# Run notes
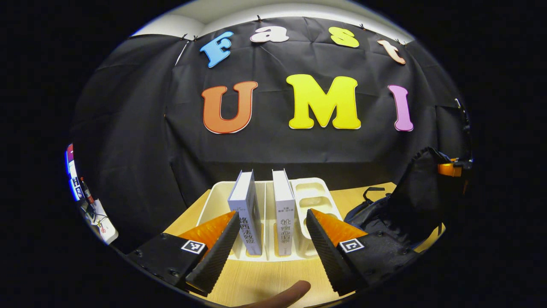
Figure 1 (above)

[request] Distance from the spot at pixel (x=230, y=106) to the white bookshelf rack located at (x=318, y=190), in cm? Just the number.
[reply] 54.8
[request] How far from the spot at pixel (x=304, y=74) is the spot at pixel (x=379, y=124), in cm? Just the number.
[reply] 46.4
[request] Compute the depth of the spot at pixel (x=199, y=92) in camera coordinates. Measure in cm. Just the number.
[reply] 56.8
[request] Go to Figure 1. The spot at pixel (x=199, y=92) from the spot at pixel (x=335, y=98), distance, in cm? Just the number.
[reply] 68.4
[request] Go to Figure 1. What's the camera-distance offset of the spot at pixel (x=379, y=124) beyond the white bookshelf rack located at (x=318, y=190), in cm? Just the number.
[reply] 14.8
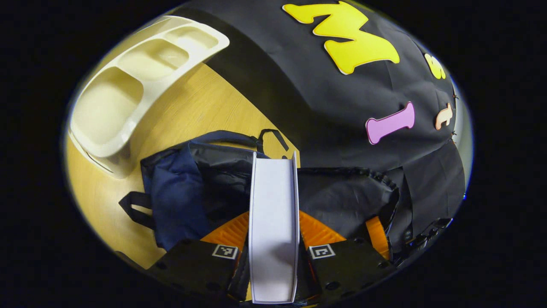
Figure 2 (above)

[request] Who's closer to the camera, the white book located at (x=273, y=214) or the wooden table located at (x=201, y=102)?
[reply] white book
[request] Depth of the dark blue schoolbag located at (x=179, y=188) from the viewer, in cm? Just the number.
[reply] 16.8
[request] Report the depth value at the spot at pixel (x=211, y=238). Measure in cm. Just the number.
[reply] 7.9
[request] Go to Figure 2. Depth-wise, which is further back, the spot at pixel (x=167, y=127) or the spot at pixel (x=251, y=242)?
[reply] spot at pixel (x=167, y=127)
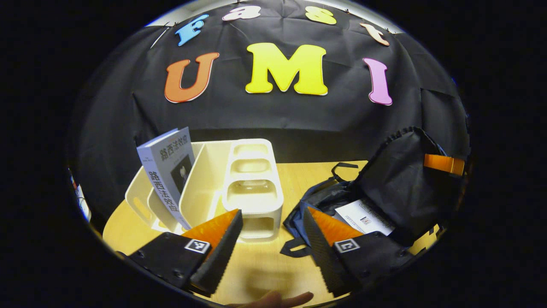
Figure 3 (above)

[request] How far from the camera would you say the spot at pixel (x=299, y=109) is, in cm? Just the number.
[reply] 51.8
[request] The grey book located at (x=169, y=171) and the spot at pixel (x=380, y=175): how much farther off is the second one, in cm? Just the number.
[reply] 4.9
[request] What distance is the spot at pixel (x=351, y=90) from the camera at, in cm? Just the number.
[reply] 47.5
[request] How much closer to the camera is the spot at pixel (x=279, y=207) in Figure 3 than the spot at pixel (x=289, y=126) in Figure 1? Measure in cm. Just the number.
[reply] 40.2
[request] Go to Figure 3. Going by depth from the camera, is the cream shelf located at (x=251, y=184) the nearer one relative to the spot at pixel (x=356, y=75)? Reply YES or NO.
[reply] YES
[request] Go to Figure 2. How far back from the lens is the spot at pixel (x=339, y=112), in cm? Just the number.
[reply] 43.2
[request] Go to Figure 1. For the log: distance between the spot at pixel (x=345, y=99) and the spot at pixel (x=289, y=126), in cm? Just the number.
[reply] 31.1
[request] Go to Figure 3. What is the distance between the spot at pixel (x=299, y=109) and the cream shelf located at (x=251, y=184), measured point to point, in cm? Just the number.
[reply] 42.0
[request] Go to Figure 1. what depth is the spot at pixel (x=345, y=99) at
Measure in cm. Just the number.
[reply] 51.0
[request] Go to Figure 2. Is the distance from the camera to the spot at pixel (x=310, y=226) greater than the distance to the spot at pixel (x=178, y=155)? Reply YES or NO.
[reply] NO
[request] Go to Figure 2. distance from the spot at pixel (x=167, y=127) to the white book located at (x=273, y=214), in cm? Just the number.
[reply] 25.9
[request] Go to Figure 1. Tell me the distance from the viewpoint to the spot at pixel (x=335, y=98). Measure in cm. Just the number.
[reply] 51.8
